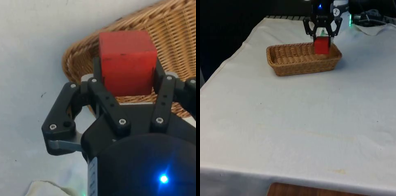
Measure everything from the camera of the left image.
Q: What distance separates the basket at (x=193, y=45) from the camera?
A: 361 millimeters
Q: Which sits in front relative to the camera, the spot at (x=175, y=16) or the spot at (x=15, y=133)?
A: the spot at (x=175, y=16)
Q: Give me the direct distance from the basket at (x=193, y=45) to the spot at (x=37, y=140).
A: 346 millimeters
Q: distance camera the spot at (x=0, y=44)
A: 371 millimeters
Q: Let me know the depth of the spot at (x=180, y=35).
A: 351 millimeters
